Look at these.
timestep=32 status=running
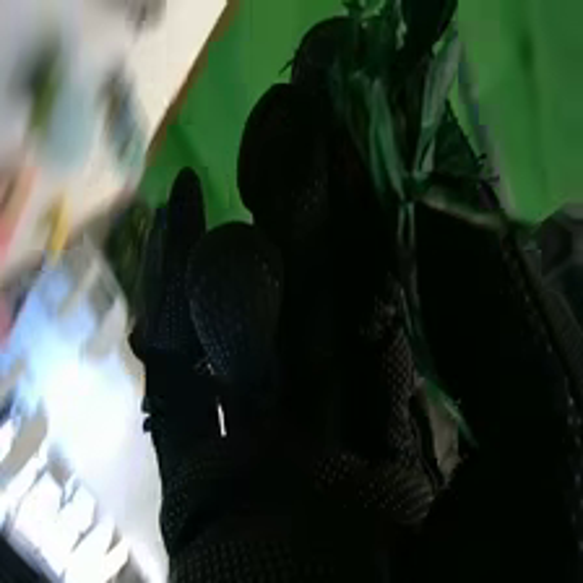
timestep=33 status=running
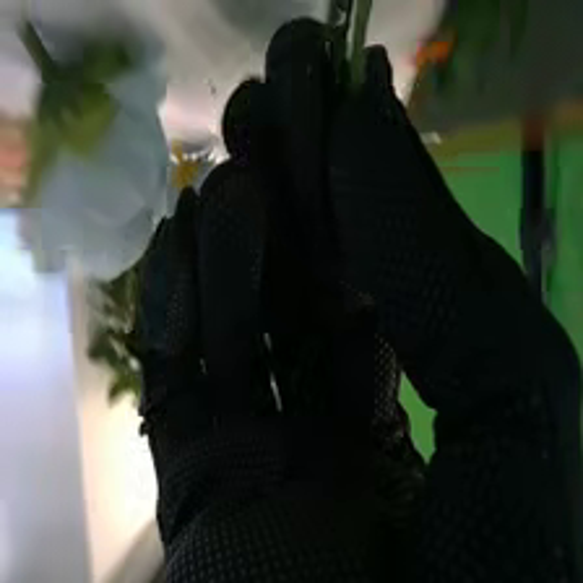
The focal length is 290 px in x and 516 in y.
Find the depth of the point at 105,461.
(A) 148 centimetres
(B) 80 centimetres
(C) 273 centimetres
(C) 273 centimetres
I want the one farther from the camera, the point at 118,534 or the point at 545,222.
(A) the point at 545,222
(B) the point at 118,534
(B) the point at 118,534
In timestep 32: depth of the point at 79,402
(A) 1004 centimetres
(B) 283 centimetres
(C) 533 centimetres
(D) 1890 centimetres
(B) 283 centimetres
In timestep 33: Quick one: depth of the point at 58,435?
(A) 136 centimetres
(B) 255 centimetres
(B) 255 centimetres
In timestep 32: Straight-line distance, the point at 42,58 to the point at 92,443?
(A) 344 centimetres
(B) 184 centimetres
(A) 344 centimetres
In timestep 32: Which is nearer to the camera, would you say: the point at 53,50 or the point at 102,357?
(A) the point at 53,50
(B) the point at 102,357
(A) the point at 53,50
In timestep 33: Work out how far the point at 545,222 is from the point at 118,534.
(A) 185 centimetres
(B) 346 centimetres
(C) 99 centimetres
(B) 346 centimetres
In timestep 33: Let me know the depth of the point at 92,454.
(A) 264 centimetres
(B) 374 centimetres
(A) 264 centimetres
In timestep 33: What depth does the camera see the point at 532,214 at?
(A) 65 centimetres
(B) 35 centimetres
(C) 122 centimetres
(B) 35 centimetres
